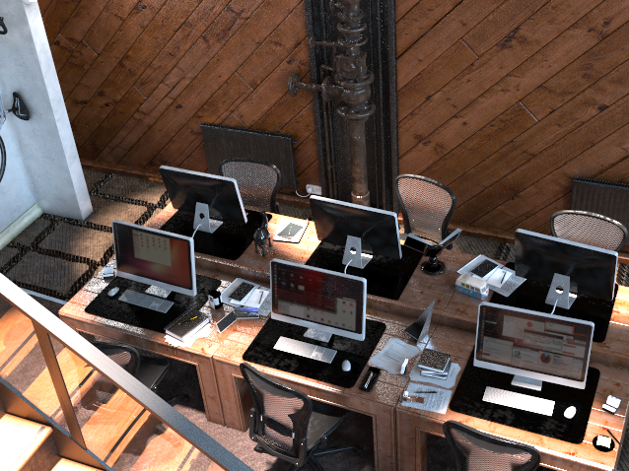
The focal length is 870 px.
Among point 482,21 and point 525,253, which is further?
point 482,21

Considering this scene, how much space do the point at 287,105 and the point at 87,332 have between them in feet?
9.82

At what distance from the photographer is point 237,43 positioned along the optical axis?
820 centimetres

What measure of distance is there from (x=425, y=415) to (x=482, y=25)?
3.33 m

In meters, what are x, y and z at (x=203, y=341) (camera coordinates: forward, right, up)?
(6.31, -0.80, -0.76)

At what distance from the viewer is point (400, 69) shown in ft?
25.2

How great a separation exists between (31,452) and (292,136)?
16.0 ft

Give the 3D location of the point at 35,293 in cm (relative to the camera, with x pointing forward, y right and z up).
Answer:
(810, -256, -53)

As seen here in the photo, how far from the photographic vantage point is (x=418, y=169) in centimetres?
821

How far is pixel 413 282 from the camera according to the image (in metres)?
6.67

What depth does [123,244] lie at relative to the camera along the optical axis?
670 cm

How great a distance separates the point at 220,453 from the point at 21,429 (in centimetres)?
110

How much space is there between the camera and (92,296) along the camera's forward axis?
6831 millimetres

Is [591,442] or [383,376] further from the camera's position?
[383,376]

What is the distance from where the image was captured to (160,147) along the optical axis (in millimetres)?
9348

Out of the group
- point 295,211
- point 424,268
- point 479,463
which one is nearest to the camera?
point 479,463

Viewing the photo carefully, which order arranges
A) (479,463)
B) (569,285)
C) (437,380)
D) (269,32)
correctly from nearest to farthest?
(479,463) < (437,380) < (569,285) < (269,32)

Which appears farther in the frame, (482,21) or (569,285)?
(482,21)

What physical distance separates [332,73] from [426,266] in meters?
2.32

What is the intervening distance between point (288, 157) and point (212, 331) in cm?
272

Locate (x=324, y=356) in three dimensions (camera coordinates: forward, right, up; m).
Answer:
(6.06, 0.07, -0.84)

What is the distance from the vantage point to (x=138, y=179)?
9617 millimetres

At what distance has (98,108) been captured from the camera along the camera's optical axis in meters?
9.39
